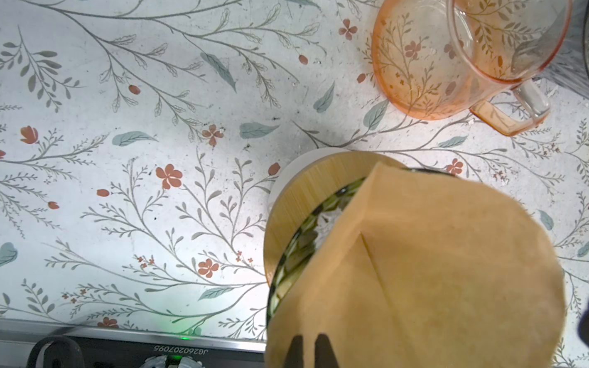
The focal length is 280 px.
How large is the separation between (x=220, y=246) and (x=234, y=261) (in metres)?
0.02

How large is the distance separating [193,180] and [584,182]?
0.37m

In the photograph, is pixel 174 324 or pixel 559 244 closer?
pixel 174 324

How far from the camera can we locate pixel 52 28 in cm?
20.8

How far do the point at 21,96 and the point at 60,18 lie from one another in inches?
2.33

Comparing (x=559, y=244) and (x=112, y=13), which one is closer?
(x=112, y=13)

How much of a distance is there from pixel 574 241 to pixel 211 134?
14.59 inches

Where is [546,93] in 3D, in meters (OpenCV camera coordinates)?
(0.233, -0.078, 0.248)

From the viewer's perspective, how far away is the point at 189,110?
22.3 cm

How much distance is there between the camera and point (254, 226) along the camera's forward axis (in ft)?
0.79

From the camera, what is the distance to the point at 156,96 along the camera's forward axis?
0.721ft

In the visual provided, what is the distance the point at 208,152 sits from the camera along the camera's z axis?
229 millimetres

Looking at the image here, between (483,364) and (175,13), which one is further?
(175,13)

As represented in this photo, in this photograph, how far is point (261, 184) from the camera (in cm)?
23.6

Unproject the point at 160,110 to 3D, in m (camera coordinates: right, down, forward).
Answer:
(-0.101, -0.052, 0.221)

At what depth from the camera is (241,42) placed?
8.65 inches

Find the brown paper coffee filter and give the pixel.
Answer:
[449,279]

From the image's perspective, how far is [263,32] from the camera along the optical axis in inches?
8.67
